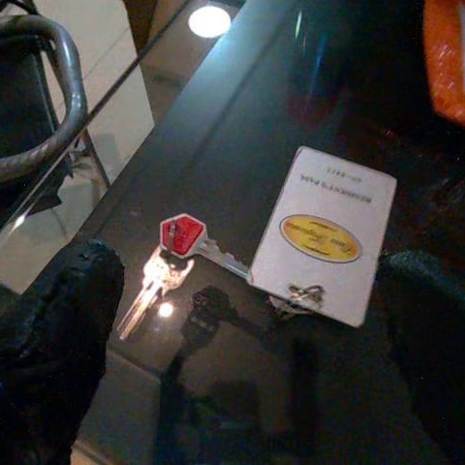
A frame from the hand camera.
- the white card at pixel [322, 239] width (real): 5.1 cm
